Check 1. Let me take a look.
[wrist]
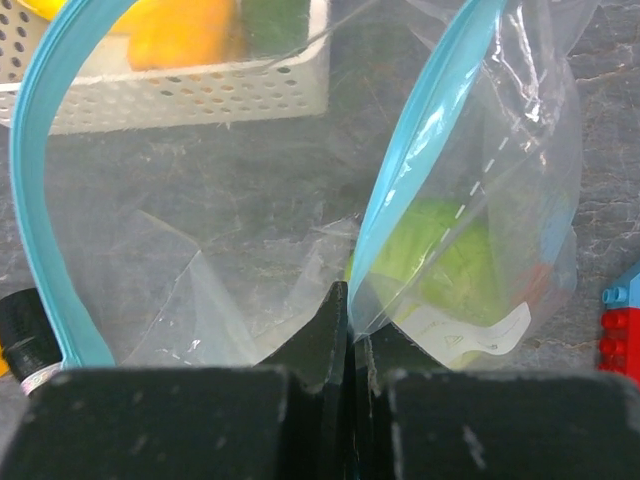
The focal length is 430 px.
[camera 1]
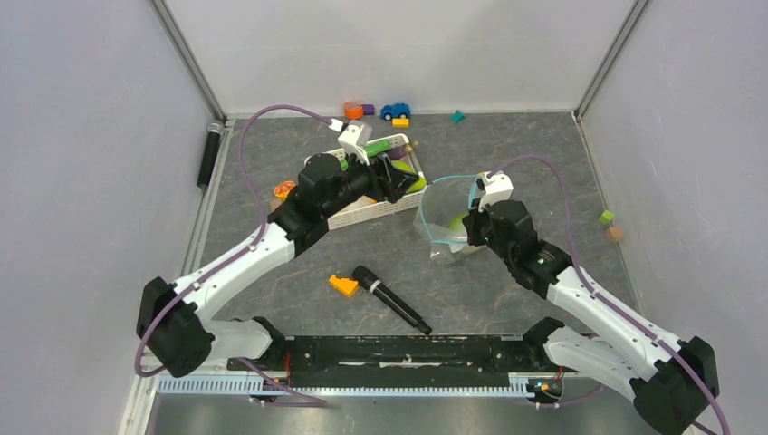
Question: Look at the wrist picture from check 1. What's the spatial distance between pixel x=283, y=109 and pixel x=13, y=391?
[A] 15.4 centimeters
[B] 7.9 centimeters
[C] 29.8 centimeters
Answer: [C] 29.8 centimeters

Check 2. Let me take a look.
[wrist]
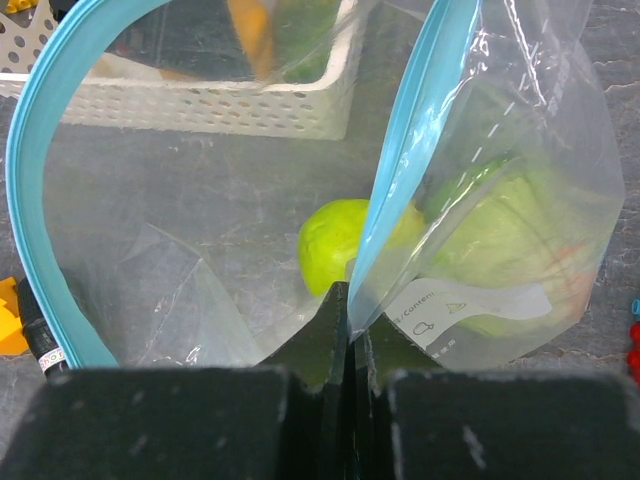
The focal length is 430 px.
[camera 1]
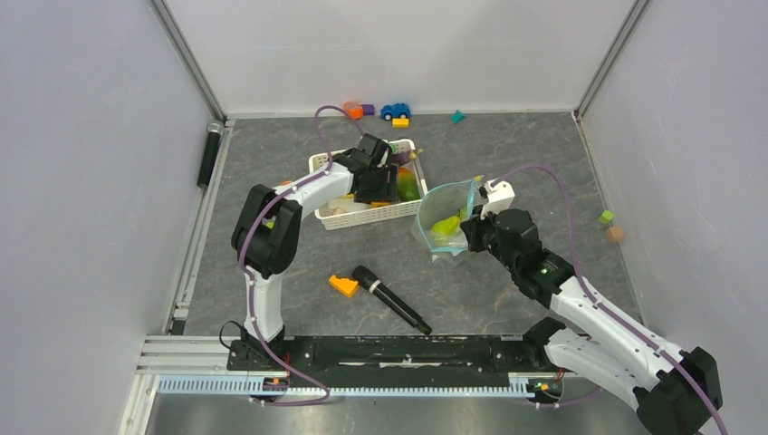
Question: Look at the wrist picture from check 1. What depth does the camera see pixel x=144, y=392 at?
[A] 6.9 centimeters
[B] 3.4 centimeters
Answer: [B] 3.4 centimeters

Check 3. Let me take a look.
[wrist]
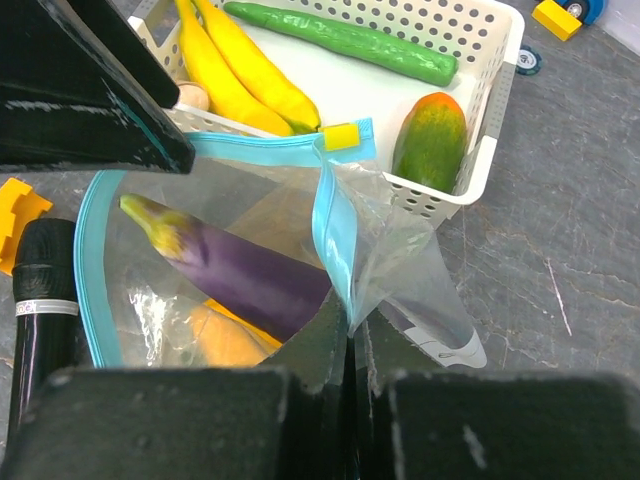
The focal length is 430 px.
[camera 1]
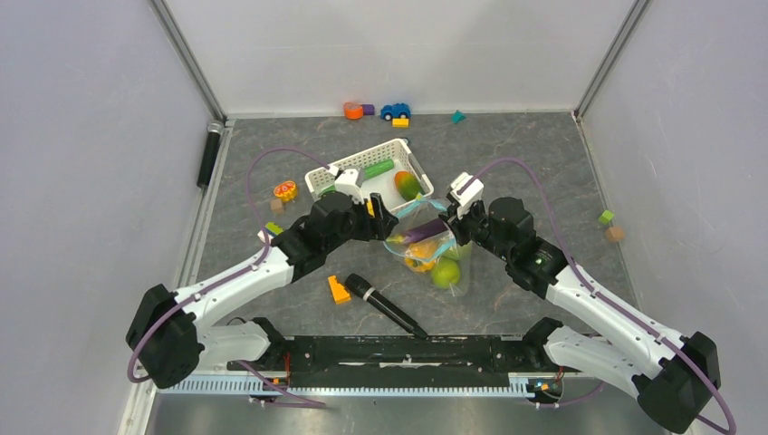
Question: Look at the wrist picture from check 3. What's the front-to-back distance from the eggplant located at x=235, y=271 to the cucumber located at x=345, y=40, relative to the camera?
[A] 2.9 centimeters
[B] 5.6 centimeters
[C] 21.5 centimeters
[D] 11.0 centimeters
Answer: [C] 21.5 centimeters

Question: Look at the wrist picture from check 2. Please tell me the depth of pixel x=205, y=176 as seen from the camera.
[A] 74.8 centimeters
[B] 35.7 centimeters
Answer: [B] 35.7 centimeters

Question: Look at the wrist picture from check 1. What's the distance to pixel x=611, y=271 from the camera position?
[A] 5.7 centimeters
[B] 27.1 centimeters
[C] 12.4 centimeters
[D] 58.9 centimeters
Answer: [B] 27.1 centimeters

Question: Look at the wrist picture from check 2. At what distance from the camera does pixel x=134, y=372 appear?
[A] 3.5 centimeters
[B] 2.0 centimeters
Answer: [A] 3.5 centimeters

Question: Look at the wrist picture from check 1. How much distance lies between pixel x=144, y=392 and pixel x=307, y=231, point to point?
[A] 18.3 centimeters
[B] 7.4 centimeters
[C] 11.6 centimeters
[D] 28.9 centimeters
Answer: [D] 28.9 centimeters

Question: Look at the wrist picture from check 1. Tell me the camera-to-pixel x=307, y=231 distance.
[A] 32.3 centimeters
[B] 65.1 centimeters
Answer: [A] 32.3 centimeters

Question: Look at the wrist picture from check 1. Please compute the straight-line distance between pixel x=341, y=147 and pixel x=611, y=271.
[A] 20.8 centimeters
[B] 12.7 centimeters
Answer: [A] 20.8 centimeters

